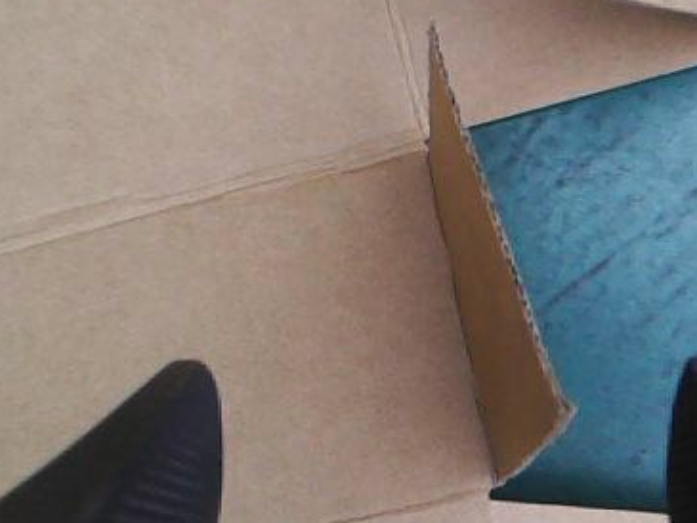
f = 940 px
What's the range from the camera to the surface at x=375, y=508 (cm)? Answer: 27.1 centimetres
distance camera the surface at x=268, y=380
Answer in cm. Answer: 27.9 centimetres
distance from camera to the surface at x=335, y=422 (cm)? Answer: 27.4 centimetres
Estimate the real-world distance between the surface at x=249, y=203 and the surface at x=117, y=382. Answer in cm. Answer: 6.4 centimetres
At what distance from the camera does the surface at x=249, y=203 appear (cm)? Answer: 28.3 centimetres
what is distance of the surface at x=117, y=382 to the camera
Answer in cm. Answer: 28.8 centimetres
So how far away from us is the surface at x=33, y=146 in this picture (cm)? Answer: 29.8 centimetres
